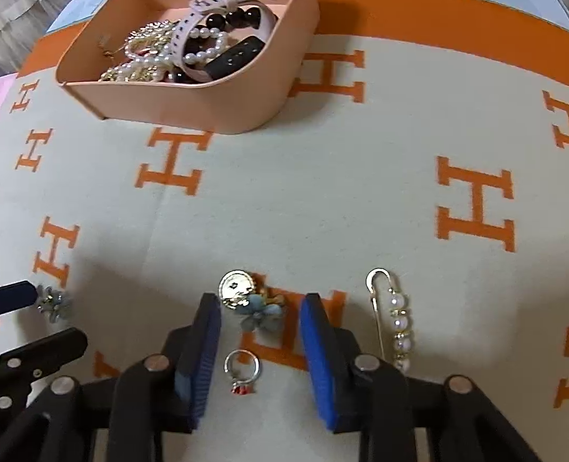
**Question:** Distance between point (54, 149) and point (177, 110) please
I need it in meters. Format: JSON
**Answer:** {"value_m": 0.144}

**Question:** How far off is point (437, 129) from whoever took this picture in meters? Format: JSON
**Answer:** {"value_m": 0.155}

**Question:** What's the distance to point (177, 110) from the camera position in meters? Format: JSON
**Answer:** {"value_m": 0.163}

**Question:** Please verify whether the lens is less than 0.3 meters from point (116, 297). Format: JSON
**Answer:** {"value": true}

**Question:** I'm checking: point (54, 149) further than 0.09 meters from the camera? Format: JSON
**Answer:** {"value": true}

**Question:** What's the range from the camera to point (370, 45) in meters? Format: JSON
**Answer:** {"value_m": 0.178}

**Question:** From point (325, 259), how far is point (370, 45) in meters? Format: JSON
**Answer:** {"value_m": 0.142}

**Question:** Can you tell how far point (325, 259) is from the camera in meters? Format: JSON
**Answer:** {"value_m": 0.150}

